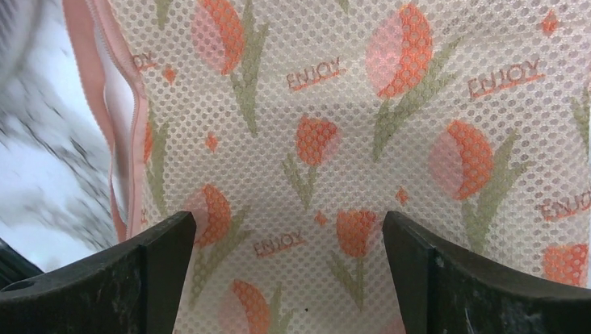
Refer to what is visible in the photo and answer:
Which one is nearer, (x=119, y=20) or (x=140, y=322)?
(x=140, y=322)

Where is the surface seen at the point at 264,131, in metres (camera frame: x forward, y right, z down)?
(0.138, -0.012, -0.014)

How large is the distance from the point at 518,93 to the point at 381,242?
2.84 inches

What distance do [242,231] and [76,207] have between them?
130 millimetres

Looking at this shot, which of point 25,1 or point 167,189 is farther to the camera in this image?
point 25,1

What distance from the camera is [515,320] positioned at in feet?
0.19

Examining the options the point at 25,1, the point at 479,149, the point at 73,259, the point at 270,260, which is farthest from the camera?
the point at 73,259

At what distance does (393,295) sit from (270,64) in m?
0.10

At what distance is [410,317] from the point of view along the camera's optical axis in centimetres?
11.5

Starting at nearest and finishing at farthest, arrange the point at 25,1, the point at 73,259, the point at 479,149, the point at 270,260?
the point at 479,149
the point at 270,260
the point at 25,1
the point at 73,259

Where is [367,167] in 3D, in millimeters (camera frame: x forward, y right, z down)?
(134, 28, 0)

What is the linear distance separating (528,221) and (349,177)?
66 millimetres

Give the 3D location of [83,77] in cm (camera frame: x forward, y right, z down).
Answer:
(18.8, -11.3, -4.8)

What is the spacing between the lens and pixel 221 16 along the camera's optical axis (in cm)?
13.2

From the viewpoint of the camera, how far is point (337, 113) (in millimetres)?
131

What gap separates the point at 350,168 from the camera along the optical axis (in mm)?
136

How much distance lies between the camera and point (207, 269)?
153 millimetres

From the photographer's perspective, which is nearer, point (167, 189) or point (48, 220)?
point (167, 189)

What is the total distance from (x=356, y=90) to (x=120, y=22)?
0.10 meters

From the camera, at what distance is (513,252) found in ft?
0.41

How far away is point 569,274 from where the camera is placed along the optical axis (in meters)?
0.12

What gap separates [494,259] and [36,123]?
25.1cm

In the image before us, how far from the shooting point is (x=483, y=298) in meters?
0.07
